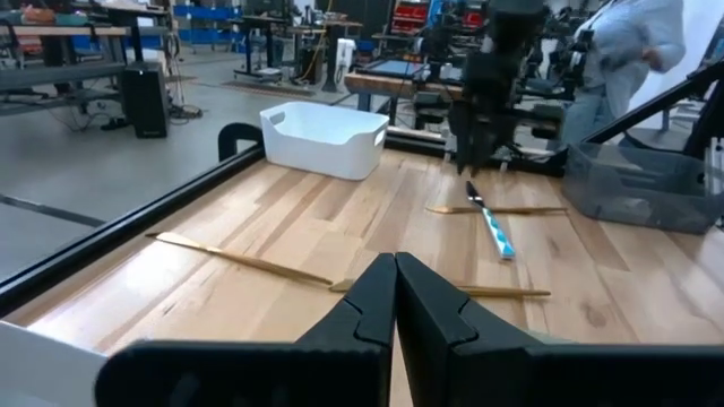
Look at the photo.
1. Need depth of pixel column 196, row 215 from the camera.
445 millimeters
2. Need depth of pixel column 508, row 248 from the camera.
437 millimeters
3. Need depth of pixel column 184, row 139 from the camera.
3328 millimeters
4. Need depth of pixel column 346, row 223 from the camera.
464 millimeters
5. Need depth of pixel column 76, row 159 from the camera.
2732 millimeters
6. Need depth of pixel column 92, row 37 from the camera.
3038 millimeters
